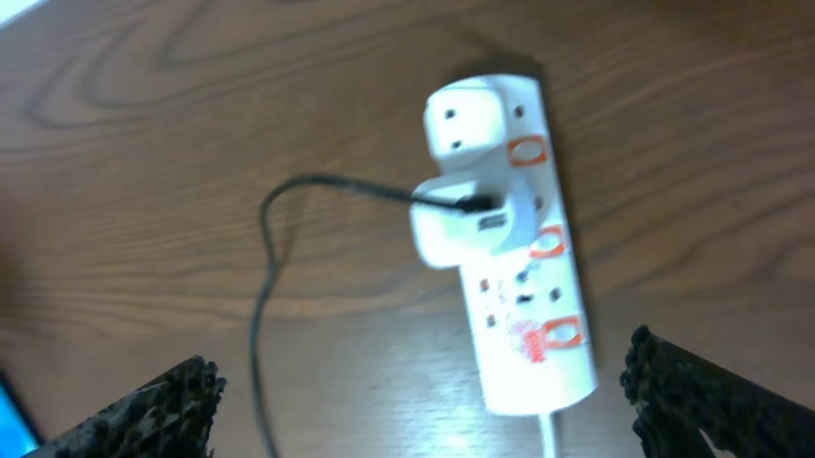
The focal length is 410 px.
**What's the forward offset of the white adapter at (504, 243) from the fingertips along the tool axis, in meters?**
0.122 meters

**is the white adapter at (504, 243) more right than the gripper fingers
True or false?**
true

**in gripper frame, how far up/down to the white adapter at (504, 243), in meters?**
0.026 meters down

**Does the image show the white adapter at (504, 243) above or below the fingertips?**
above

